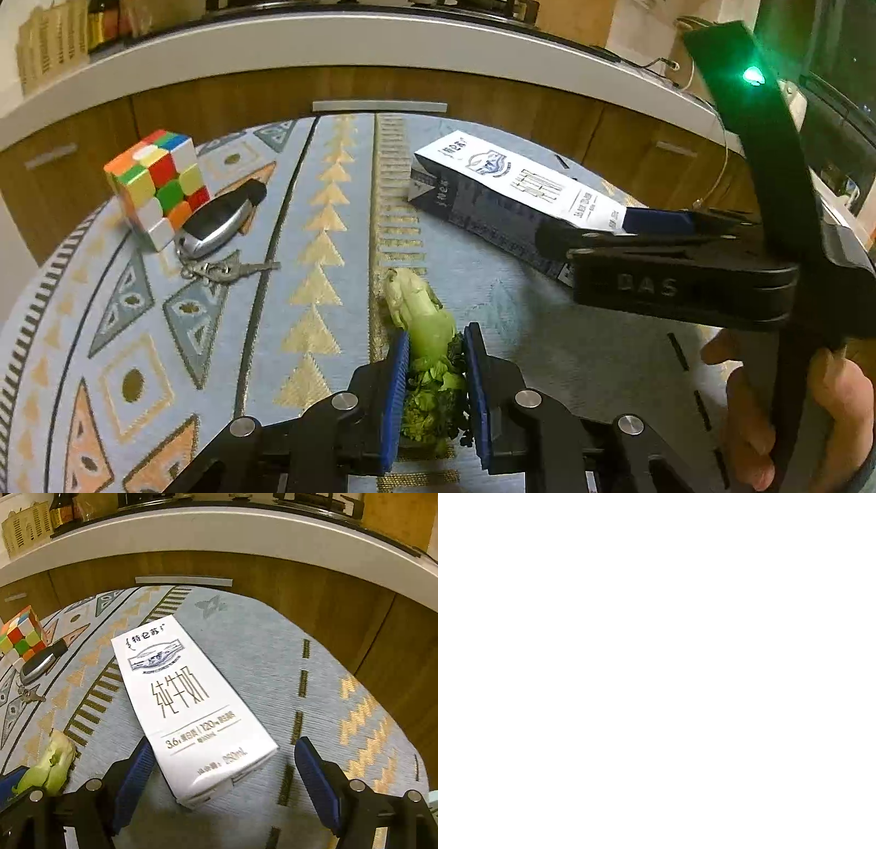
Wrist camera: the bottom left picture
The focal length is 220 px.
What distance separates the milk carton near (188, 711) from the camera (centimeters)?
11.2 centimeters
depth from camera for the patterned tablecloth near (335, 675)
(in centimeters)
17.0 centimeters
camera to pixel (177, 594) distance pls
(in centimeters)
26.5 centimeters
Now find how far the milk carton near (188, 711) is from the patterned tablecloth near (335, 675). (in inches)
5.1 inches
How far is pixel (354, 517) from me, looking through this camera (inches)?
14.2 inches
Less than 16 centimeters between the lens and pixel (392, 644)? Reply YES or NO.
NO
